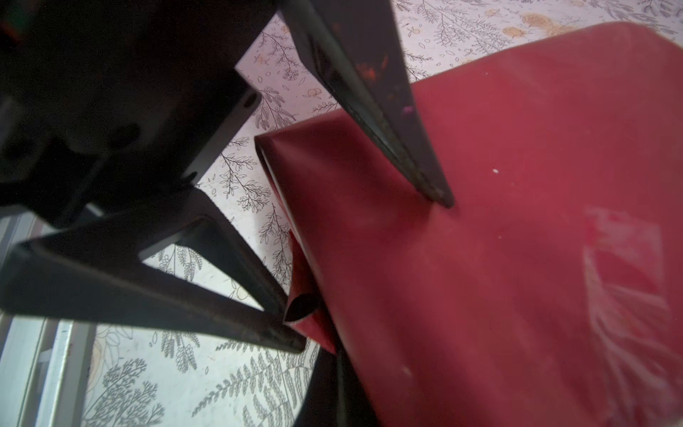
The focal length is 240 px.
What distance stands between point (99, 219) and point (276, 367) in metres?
0.106

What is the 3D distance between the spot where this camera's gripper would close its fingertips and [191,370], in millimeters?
94

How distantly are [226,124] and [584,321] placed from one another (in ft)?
0.437

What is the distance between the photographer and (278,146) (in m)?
0.106

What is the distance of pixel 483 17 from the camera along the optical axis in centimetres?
29.0

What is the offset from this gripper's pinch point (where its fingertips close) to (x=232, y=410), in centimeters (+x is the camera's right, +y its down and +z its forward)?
(-5.3, 4.7, 2.8)

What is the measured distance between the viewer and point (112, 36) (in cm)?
4.0

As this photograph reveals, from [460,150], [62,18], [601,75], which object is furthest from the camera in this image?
[601,75]

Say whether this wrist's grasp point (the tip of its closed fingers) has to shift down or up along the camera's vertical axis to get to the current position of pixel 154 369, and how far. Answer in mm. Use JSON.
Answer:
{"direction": "down", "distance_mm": 35}

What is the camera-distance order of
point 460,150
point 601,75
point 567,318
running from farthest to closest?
1. point 601,75
2. point 460,150
3. point 567,318

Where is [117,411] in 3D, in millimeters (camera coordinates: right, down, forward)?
(-115, 101, 126)

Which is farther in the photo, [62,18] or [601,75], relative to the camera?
[601,75]

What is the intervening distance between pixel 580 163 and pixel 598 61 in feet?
0.252

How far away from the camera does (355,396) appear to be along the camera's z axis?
0.206ft

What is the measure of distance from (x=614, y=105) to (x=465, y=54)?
0.589 feet

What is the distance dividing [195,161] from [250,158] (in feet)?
0.376

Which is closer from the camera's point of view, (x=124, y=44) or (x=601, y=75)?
(x=124, y=44)

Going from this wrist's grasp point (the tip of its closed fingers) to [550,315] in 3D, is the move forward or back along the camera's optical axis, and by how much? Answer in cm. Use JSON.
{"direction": "back", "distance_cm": 2.4}

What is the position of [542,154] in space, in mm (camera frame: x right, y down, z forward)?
(87, -21, 101)

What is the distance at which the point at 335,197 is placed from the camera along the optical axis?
0.092 m

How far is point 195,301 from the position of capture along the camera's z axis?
0.067 metres

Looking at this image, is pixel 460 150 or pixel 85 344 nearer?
pixel 460 150

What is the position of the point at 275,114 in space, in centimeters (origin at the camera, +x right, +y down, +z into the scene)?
(-5.9, -8.4, 23.0)

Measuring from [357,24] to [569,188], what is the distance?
100mm

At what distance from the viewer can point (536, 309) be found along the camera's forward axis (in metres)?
0.071

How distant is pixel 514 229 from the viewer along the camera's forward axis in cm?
8.4

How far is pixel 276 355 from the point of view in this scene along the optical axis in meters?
0.133
